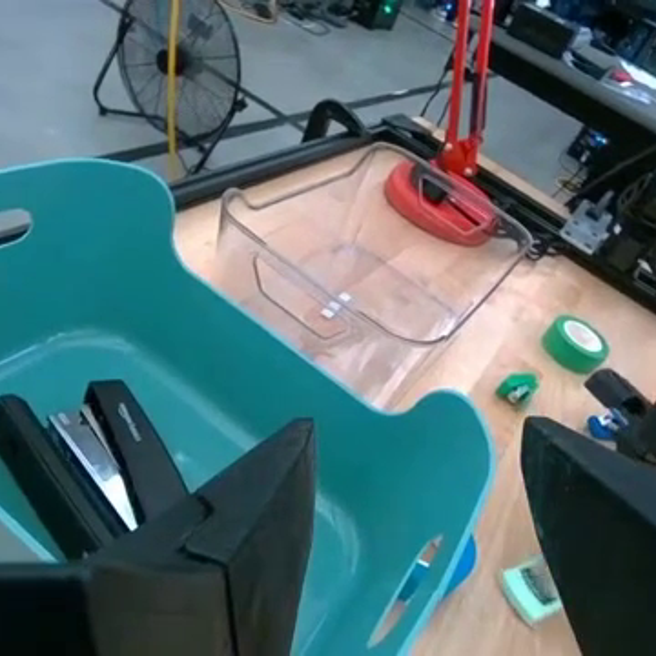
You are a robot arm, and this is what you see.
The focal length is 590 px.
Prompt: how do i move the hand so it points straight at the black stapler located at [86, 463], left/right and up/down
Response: Left 0.145 m, then down 0.102 m

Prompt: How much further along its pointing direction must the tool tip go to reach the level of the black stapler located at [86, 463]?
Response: Roughly 0.150 m

